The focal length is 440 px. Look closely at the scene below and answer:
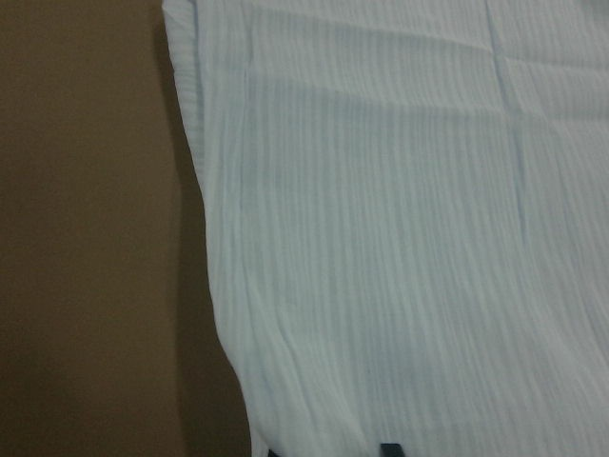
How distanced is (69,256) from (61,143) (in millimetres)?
51

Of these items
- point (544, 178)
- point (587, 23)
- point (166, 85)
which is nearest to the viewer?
point (166, 85)

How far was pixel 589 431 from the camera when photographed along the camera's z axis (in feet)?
0.635

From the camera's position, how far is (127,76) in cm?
20.4

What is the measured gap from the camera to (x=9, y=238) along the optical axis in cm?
17.5

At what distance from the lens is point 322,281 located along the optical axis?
19.1cm

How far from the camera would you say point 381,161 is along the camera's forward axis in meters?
0.213

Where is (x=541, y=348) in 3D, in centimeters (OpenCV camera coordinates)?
(10.8, 5.4, 20.1)

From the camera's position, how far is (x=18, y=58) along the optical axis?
0.198m

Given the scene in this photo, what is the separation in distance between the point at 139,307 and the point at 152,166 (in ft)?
0.201

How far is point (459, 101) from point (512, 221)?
68mm

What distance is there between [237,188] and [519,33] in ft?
0.626

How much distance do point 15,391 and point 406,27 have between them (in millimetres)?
247

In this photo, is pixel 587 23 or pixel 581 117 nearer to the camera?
pixel 581 117

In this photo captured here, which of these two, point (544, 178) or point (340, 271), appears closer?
point (340, 271)

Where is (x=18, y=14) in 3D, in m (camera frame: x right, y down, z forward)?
(-0.133, -0.100, 0.204)

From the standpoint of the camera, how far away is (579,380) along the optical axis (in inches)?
7.86

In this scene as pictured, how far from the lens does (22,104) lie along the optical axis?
7.55 inches

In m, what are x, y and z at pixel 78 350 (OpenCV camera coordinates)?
(-0.086, 0.045, 0.167)

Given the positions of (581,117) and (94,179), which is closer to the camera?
(94,179)

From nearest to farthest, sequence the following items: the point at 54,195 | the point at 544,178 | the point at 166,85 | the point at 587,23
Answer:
1. the point at 54,195
2. the point at 166,85
3. the point at 544,178
4. the point at 587,23

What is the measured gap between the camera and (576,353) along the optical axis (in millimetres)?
204
